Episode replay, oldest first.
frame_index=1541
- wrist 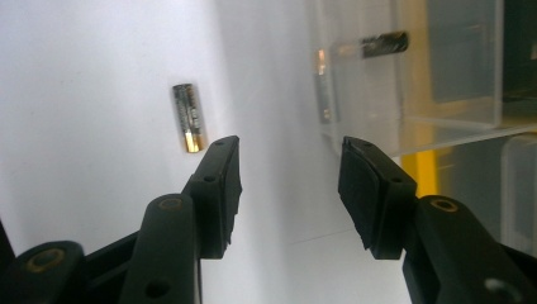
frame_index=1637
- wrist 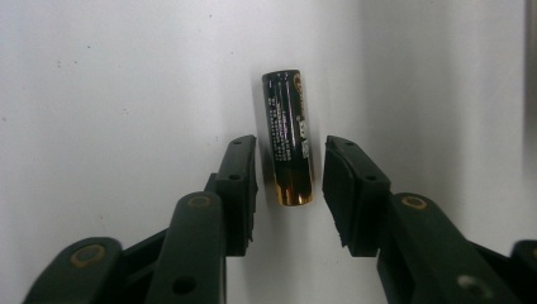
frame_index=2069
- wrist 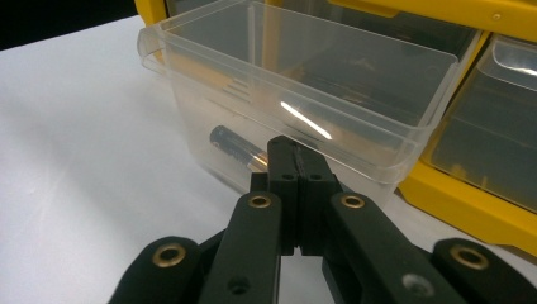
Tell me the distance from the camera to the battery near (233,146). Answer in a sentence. I'd estimate 0.131 m.
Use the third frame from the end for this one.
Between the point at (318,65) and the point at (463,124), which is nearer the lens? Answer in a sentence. The point at (463,124) sits closer.
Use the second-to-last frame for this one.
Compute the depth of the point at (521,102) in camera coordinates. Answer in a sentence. The point at (521,102) sits about 0.114 m away.
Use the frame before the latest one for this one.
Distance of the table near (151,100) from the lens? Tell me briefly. Roughly 0.107 m from the viewpoint.
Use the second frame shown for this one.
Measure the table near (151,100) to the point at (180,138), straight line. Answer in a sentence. The distance is about 0.018 m.
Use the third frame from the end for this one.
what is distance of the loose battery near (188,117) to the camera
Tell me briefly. Estimated at 0.196 m.
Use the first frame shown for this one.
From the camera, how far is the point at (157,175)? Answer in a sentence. Its depth is about 0.214 m.
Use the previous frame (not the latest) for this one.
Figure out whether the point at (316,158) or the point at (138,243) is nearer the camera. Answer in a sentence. That's the point at (138,243).
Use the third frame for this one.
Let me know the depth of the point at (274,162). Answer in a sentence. Its depth is about 0.087 m.
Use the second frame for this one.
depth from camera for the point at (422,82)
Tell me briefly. 0.111 m or so.
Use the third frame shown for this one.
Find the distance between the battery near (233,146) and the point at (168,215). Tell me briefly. Around 0.073 m, point to point.
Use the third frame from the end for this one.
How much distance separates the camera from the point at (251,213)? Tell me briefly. 0.232 m.
